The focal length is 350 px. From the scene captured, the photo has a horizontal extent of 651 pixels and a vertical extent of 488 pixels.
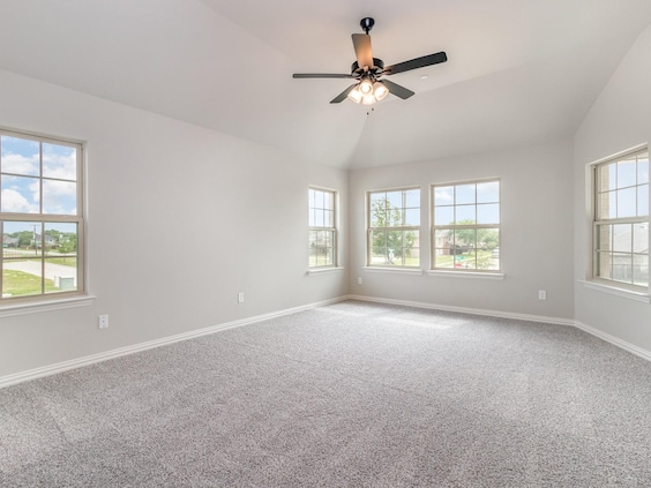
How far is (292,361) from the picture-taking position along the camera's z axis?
340 centimetres

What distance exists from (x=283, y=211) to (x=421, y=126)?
243cm

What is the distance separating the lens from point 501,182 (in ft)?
17.4

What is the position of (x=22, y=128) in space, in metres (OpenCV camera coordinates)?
(-2.57, -0.98, 2.89)

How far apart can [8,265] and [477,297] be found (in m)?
5.68

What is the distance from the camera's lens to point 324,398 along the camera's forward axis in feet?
8.60

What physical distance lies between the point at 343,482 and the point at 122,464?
1172mm

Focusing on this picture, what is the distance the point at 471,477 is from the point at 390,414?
67 cm

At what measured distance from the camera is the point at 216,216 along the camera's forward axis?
443 centimetres

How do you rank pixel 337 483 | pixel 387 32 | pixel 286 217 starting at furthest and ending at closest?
pixel 286 217, pixel 387 32, pixel 337 483

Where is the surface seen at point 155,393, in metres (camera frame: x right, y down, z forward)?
(-1.32, 1.16, 2.67)

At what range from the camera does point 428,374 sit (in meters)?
3.10

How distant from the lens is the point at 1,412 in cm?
237

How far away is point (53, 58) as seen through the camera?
9.32 feet

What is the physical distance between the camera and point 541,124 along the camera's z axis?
4683 millimetres

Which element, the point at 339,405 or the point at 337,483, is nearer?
the point at 337,483

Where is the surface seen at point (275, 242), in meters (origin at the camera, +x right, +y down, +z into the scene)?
(-0.76, -0.02, 5.25)

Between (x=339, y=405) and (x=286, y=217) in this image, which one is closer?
(x=339, y=405)

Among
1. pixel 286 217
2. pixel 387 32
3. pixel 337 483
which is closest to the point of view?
pixel 337 483

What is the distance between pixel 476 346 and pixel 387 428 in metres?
2.08

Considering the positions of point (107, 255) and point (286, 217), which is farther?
point (286, 217)

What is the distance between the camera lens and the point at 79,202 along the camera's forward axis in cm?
330

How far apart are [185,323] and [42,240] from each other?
65.6 inches
